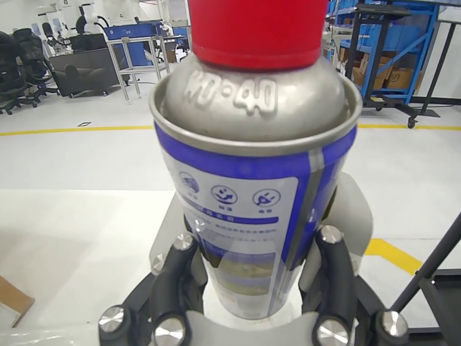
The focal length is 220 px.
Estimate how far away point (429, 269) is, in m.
0.427
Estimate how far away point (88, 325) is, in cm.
21.7
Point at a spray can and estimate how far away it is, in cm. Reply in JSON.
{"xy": [256, 119], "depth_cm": 5.1}
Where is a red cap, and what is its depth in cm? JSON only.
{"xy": [258, 13], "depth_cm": 4.3}
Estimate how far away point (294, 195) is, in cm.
6.1
